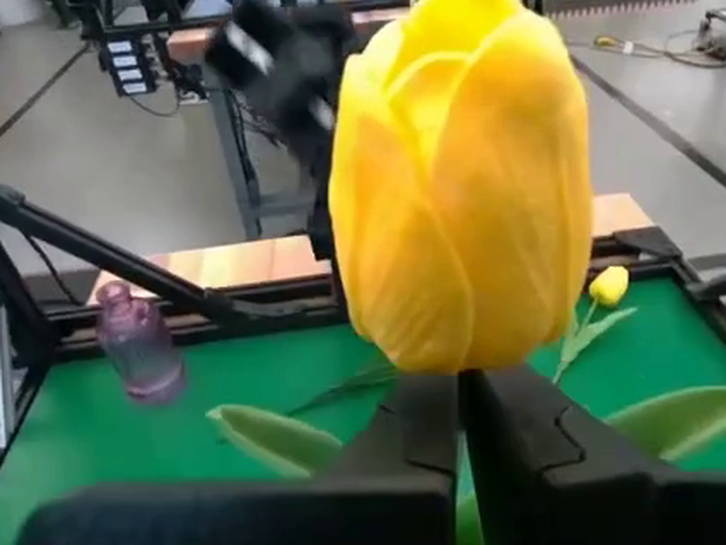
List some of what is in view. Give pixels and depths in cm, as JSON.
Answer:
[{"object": "yellow tulip", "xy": [460, 171], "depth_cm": 7.6}]

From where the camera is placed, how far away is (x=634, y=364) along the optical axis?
548mm

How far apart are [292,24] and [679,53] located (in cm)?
382.4

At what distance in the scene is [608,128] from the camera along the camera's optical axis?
275.0cm

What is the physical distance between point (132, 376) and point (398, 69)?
550 millimetres

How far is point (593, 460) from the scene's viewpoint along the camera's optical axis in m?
0.060

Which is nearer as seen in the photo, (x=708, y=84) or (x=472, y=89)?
(x=472, y=89)

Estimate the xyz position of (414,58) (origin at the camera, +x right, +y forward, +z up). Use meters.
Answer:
(0.008, 0.083, 0.032)

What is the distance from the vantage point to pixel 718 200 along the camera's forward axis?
7.174 ft

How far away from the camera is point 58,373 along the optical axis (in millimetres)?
632

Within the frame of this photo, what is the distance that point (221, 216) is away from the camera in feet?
7.904

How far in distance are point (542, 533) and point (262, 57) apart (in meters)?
0.360

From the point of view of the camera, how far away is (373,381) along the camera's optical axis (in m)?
0.569

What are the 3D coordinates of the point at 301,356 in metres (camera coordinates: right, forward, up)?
(-0.066, 0.610, -0.091)

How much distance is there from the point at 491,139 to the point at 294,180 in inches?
86.12

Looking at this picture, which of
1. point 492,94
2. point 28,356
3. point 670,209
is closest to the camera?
point 492,94

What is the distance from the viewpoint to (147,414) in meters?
0.571

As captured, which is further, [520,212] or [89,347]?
[89,347]
